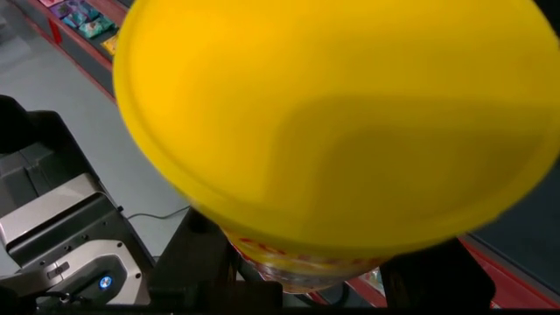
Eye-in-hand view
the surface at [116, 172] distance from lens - 141 centimeters
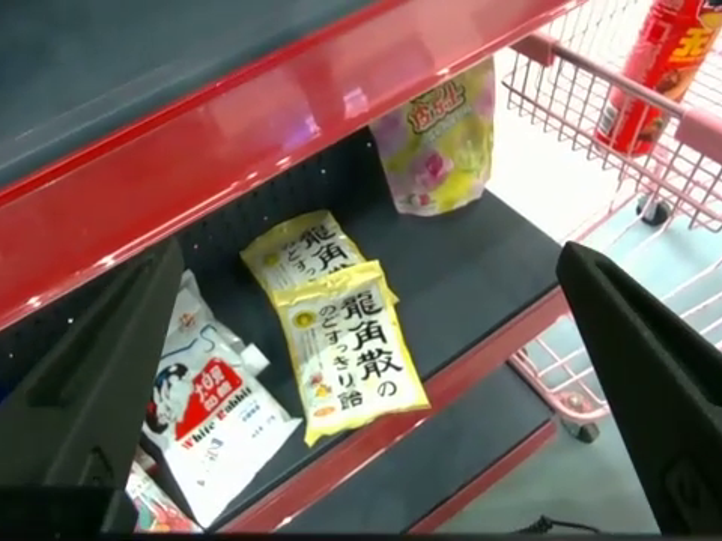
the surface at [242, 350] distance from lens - 54 centimeters
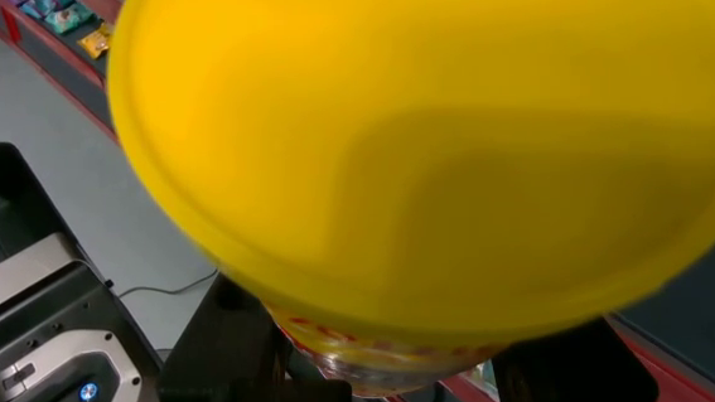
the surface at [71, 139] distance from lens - 155 centimeters
